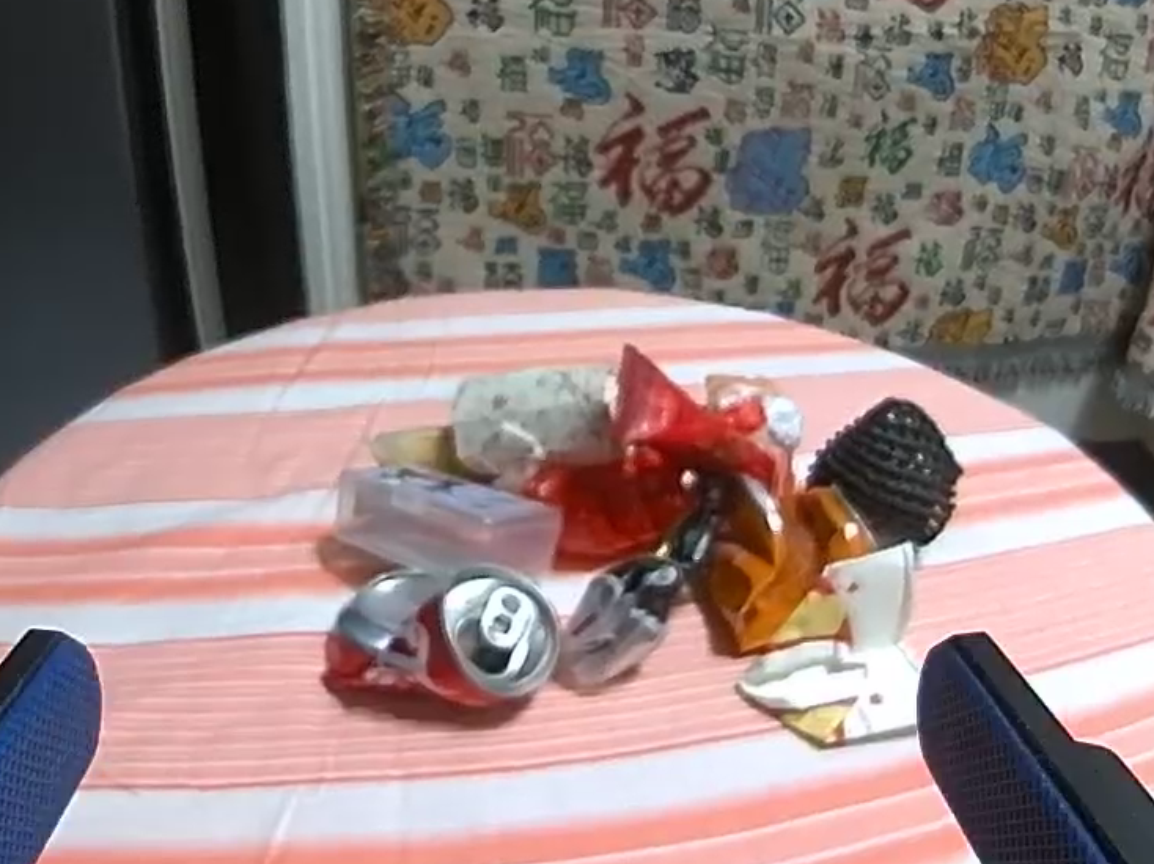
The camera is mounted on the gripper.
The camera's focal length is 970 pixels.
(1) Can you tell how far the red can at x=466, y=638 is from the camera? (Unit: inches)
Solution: 13.9
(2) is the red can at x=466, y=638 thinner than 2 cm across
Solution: no
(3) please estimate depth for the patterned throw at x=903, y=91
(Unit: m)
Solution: 0.896
